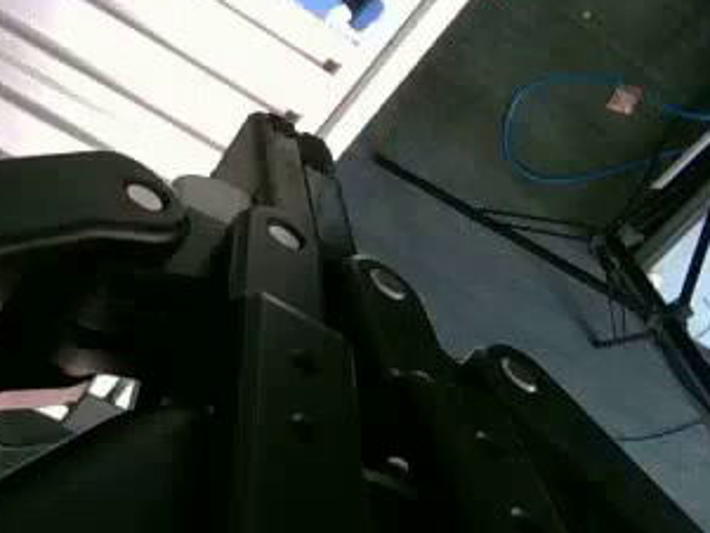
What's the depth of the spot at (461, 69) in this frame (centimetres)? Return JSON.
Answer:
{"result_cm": 128.6}
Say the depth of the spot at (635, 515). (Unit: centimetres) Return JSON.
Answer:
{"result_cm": 10.5}
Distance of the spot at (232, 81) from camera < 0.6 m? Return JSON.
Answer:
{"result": true}
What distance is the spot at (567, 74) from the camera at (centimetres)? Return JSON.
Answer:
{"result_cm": 131.0}
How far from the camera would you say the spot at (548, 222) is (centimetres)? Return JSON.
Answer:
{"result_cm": 144.8}
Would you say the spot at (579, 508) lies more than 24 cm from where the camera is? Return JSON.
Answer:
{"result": false}
